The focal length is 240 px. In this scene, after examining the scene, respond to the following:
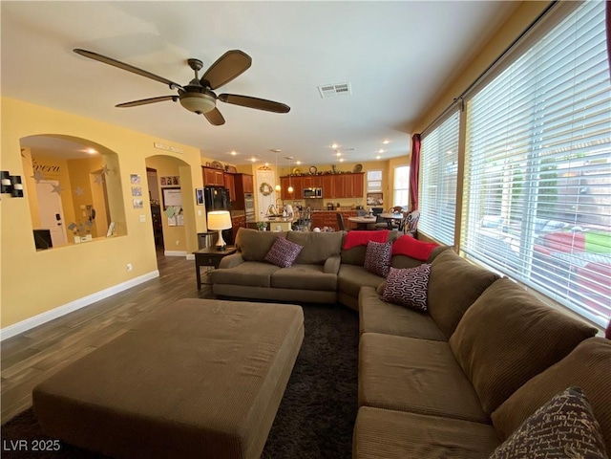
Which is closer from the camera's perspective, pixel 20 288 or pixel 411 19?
pixel 411 19

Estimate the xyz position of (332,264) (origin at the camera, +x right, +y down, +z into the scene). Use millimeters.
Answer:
(371, 475, 3334)

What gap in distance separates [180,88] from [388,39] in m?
1.73

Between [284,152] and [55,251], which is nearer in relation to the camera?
[55,251]

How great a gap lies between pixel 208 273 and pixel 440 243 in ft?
12.1

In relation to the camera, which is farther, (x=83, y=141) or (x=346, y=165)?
(x=346, y=165)

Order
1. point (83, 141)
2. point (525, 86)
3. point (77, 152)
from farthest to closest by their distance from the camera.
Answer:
point (77, 152) > point (83, 141) > point (525, 86)

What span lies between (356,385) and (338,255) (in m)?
1.96

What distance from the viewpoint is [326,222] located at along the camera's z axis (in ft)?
30.6

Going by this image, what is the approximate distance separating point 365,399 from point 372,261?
2059mm

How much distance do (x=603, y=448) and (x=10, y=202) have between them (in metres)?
4.71

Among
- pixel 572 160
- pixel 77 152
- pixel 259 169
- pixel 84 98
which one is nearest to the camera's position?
pixel 572 160

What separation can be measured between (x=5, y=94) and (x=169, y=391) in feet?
12.2

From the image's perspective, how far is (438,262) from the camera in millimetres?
2305

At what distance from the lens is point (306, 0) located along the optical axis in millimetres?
1522

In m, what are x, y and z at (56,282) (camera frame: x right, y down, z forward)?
(-3.28, 0.70, 3.23)

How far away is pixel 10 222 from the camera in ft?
9.11

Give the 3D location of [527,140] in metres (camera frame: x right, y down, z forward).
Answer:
(1.52, -0.61, 1.67)

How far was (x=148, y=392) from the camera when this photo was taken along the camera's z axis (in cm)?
128

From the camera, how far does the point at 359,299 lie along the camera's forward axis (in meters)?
2.55

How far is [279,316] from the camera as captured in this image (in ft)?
6.84

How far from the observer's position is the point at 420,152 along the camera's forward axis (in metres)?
4.45

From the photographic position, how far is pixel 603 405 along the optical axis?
718 millimetres
